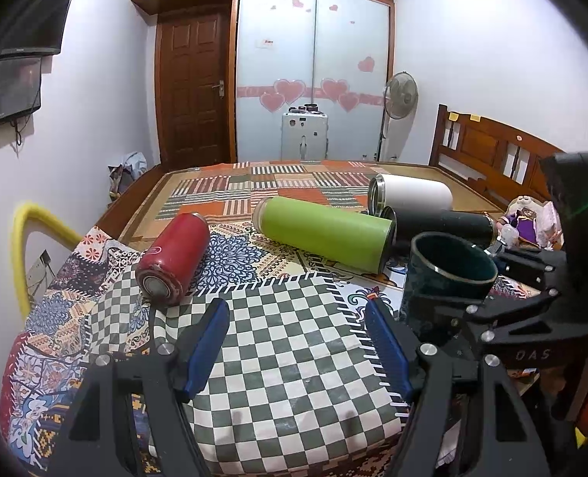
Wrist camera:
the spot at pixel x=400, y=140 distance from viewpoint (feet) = 7
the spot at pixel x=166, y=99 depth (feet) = 7
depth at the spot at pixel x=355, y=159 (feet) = 8
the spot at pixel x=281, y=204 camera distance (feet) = 1
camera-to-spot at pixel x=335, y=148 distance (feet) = 7
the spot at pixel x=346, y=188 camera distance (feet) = 3
